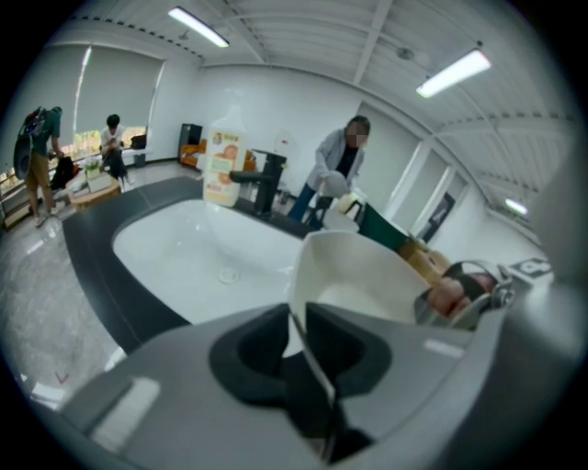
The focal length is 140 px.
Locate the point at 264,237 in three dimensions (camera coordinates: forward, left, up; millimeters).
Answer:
(393, 89, -7)

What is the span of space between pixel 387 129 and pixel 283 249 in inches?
131.12

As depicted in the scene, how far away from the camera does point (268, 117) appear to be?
2258mm

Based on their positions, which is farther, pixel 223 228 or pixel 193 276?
pixel 223 228

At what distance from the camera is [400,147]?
2183 millimetres

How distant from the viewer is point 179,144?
2.309 meters

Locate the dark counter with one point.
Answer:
[101,266]

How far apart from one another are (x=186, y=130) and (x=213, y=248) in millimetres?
3645

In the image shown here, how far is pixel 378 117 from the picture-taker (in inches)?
78.55

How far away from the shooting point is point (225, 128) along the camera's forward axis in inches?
10.18

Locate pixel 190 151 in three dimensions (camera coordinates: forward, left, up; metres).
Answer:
(2.225, 2.183, 1.761)

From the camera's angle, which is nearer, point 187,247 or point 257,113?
point 187,247

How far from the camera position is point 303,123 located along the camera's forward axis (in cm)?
225.8

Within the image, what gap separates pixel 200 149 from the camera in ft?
8.101

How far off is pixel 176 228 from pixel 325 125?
117.57 inches

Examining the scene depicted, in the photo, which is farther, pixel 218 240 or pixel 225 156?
pixel 218 240

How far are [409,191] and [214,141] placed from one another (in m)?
3.538

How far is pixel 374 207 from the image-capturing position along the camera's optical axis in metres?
2.847

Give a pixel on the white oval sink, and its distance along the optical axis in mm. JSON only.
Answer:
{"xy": [184, 248], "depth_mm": 326}
